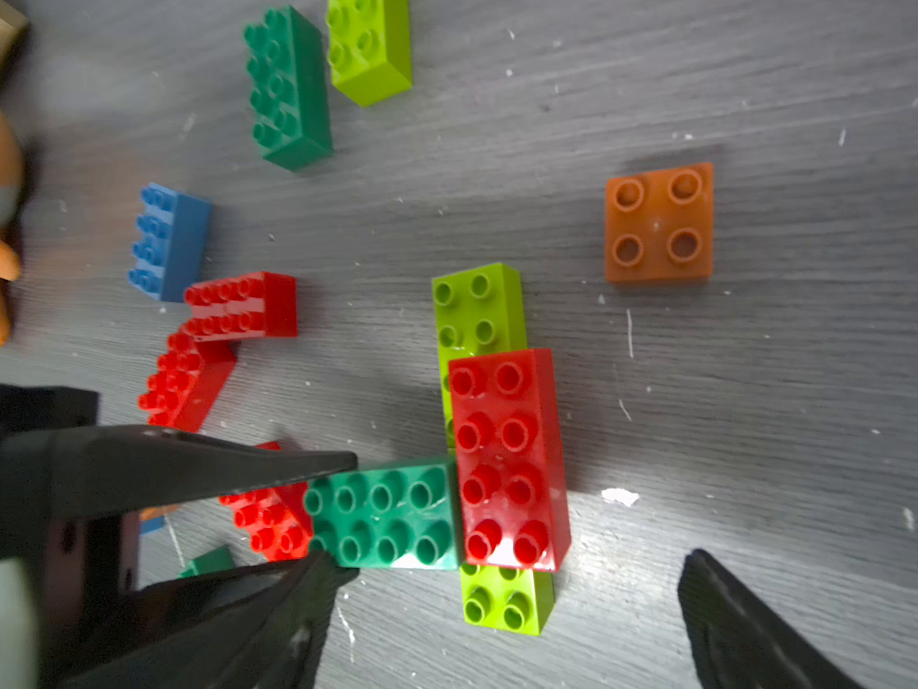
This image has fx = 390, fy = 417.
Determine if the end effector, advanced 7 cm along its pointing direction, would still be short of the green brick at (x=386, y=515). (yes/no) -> No.
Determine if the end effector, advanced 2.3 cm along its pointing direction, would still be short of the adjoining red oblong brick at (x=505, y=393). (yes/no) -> Yes.
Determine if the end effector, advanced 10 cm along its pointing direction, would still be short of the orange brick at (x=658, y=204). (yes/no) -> No.
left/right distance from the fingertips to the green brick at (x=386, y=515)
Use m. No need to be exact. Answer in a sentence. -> With respect to the gripper tips, the lateral displacement of the green brick at (x=386, y=515) is 0.05 m to the left.
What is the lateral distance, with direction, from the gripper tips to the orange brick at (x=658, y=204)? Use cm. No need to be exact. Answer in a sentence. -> The lateral move that lines the hand up with the orange brick at (x=658, y=204) is 4 cm to the right.
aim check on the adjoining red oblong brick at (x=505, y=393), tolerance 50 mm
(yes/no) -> Yes.
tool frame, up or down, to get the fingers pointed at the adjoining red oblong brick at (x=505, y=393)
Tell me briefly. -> It's up.
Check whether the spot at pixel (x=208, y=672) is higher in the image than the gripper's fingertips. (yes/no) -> No.
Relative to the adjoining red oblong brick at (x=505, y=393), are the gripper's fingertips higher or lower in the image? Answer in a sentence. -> The gripper's fingertips are lower in the image.
